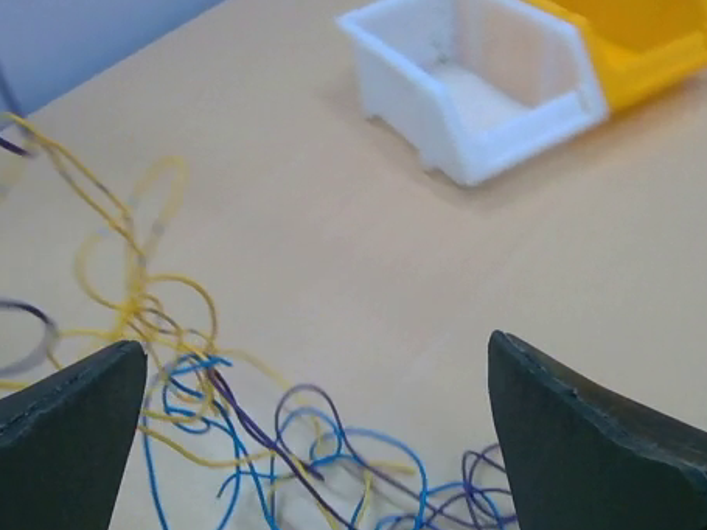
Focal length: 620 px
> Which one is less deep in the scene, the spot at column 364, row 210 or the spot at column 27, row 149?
the spot at column 364, row 210
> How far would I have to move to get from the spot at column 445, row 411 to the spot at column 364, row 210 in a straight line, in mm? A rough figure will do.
173mm
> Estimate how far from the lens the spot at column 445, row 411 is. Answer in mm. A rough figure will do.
331mm
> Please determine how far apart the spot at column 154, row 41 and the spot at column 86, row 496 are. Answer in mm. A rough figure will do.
743mm
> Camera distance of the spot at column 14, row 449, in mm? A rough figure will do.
87mm
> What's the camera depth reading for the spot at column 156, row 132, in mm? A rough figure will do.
567mm
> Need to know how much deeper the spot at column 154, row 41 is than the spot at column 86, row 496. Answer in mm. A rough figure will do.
641mm
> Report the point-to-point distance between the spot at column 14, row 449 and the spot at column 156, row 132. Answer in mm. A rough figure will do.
521mm
